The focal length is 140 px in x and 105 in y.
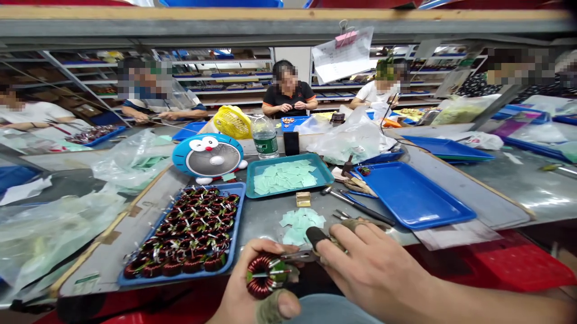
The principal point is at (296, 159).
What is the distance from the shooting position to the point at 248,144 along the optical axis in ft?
2.365

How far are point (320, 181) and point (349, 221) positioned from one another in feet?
1.219

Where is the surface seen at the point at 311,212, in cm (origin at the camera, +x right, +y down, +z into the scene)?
(5.0, 23.1, 47.3)

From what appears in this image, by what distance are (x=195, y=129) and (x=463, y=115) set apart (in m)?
1.824

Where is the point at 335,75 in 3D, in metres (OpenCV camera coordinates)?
(0.092, -0.264, 0.334)

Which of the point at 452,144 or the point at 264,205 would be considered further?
the point at 452,144

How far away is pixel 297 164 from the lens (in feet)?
2.193

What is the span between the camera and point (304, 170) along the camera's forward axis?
0.620 meters

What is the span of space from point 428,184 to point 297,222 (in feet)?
1.883

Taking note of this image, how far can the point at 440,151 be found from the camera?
82.8 centimetres

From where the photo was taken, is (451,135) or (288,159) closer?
(288,159)

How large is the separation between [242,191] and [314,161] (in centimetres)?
35.2

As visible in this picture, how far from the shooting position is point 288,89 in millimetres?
1125

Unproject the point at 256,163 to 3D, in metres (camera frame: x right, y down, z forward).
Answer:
(-0.184, 0.018, 0.669)

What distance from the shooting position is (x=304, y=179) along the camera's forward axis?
0.578 metres

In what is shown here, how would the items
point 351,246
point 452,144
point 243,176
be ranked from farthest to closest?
point 452,144
point 243,176
point 351,246

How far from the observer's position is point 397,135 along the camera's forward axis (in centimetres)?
71.2

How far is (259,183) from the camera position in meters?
0.581

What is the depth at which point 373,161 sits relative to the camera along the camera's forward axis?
683mm

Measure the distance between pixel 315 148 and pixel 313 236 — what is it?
40.6 centimetres

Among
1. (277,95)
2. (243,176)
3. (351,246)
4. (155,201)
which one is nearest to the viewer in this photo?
(351,246)

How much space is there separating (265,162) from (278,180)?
0.156 meters

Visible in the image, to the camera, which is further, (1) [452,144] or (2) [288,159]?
(1) [452,144]
